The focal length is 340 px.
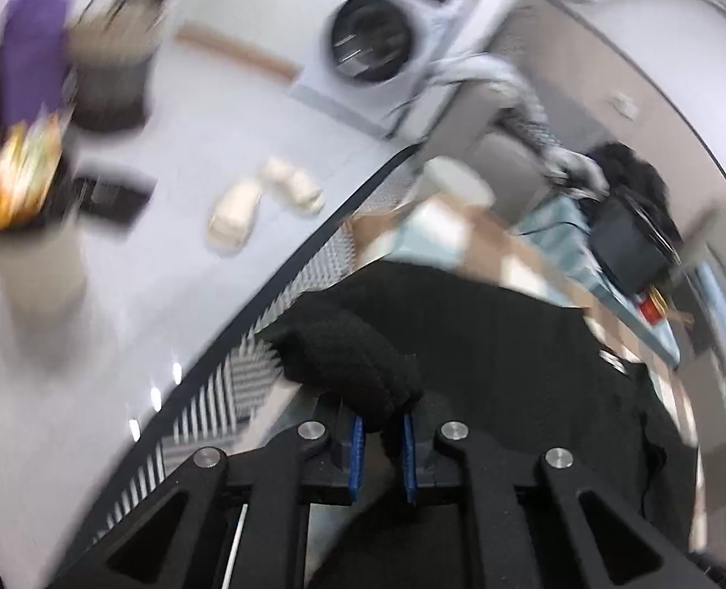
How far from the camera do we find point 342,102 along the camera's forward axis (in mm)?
1536

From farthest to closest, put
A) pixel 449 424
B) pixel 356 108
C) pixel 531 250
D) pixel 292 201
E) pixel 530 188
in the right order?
pixel 356 108 → pixel 530 188 → pixel 292 201 → pixel 531 250 → pixel 449 424

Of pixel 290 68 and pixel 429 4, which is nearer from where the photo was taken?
pixel 429 4

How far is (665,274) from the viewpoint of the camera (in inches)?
27.60

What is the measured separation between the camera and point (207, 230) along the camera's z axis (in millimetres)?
833

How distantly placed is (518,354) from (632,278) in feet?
2.64

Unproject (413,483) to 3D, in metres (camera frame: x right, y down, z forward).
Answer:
(0.010, 0.041, 0.065)

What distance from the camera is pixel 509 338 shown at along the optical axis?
0.26 m

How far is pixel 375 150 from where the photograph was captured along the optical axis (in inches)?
58.71

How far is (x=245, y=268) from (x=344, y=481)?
806 mm

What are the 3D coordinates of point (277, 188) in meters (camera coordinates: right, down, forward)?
(-0.279, -0.339, 1.045)

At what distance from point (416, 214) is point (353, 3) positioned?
1.47 m

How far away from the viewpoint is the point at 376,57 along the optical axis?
4.352 feet

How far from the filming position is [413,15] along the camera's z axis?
1.12 metres

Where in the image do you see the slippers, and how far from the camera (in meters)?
(238, 208), 0.877 meters

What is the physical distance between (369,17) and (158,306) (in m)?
1.50

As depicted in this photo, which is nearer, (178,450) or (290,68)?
(178,450)

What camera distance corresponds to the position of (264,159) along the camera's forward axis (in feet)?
3.71
